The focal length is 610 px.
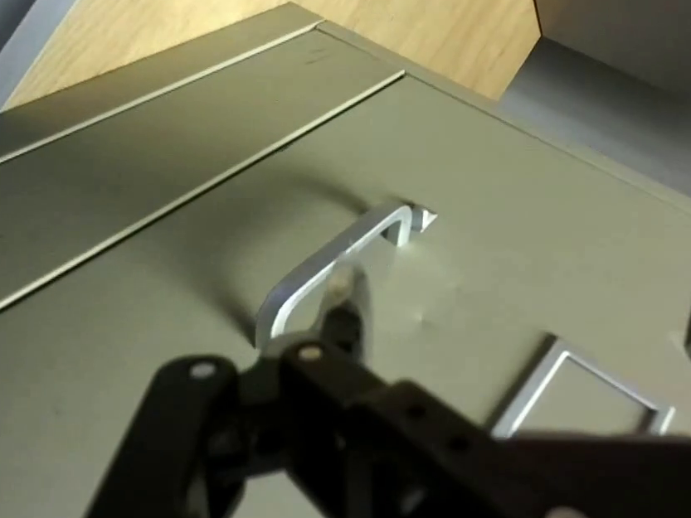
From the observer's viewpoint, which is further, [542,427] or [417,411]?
[542,427]

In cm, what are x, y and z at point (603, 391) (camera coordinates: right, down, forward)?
(10.8, 5.6, 24.8)

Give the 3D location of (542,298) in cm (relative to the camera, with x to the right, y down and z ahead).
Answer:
(9.3, 1.9, 28.1)

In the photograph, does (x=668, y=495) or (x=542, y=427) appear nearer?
(x=668, y=495)

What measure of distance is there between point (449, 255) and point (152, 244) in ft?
0.46

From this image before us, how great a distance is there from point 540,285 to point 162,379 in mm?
218

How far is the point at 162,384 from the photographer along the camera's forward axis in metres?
0.11

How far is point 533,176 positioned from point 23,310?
0.867ft

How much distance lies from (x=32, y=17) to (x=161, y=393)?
32.9 centimetres

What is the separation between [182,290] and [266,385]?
0.541ft

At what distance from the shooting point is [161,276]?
10.86 inches

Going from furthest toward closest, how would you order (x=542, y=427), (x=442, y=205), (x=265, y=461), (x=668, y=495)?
(x=442, y=205)
(x=542, y=427)
(x=265, y=461)
(x=668, y=495)

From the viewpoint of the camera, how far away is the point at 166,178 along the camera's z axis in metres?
0.32

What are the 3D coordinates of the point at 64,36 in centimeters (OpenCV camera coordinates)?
(-15.7, -12.6, 35.7)

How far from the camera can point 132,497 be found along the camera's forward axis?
0.275ft

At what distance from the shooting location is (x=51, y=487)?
212 mm

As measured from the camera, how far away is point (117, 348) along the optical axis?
0.25m

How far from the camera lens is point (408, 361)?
25.2 centimetres

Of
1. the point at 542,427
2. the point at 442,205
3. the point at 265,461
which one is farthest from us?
the point at 442,205

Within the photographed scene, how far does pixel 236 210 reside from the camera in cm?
30.8

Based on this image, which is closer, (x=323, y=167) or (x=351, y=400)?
(x=351, y=400)

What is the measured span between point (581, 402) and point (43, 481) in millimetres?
198

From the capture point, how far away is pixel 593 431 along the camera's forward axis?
0.771 ft
